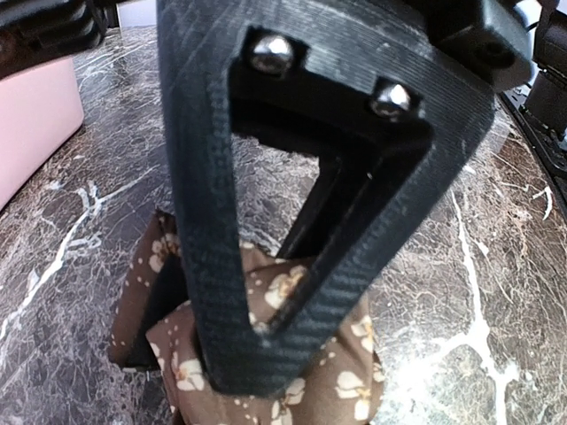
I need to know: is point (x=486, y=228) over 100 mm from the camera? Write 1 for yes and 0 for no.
1
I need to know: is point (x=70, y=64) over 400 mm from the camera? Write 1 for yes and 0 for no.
0
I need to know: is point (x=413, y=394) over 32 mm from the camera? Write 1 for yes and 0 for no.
1
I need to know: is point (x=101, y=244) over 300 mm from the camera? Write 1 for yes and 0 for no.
0
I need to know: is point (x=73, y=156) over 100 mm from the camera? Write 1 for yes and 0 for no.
1
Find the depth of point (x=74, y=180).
around 173 mm
